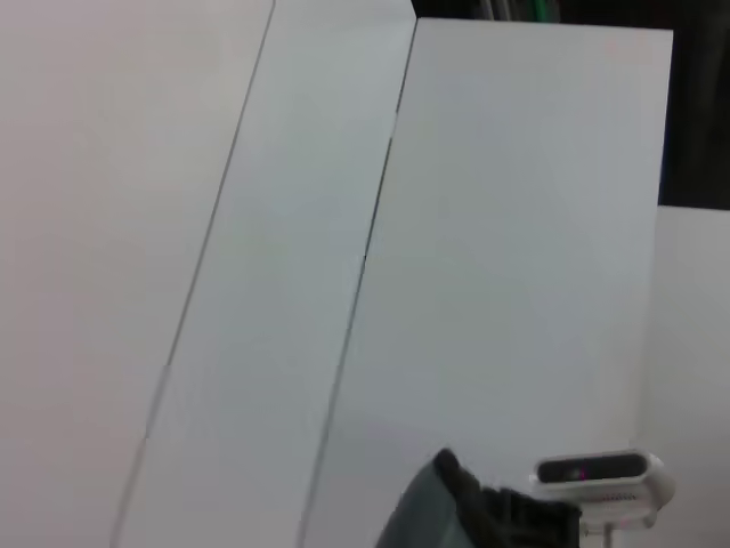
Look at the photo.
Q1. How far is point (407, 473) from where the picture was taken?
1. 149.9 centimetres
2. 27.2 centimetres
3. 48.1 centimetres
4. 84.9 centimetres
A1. 4

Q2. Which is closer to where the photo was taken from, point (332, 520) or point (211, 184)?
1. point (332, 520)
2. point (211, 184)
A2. 2

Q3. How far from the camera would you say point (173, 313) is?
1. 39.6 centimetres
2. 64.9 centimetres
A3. 2

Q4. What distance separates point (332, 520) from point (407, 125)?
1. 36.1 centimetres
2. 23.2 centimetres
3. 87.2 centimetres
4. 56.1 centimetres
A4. 4

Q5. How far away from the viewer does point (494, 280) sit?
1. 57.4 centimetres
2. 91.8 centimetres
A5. 2

